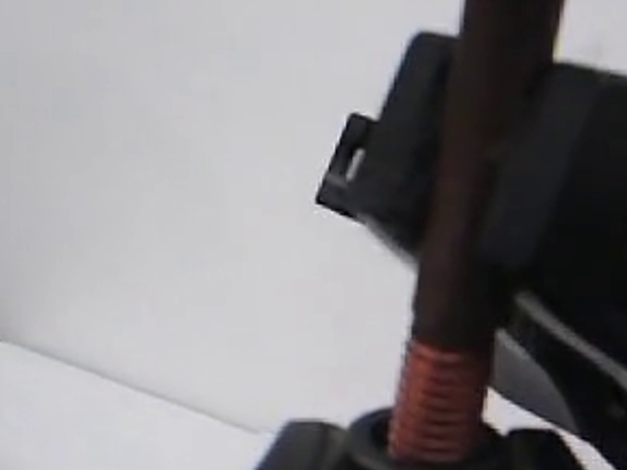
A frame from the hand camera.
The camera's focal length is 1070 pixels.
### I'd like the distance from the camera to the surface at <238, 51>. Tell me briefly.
The distance between the lens and the surface at <238, 51> is 76.7 cm.

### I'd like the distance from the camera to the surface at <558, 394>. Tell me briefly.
The distance between the lens and the surface at <558, 394> is 16.0 cm.

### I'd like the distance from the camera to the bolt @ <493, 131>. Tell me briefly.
The distance between the lens and the bolt @ <493, 131> is 10.1 cm.

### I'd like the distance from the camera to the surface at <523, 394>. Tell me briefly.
The distance between the lens and the surface at <523, 394> is 17.4 cm.

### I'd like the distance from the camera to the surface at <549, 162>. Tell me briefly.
The distance between the lens and the surface at <549, 162> is 10.0 cm.

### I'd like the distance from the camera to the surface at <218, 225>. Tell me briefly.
The distance between the lens and the surface at <218, 225> is 78.7 cm.

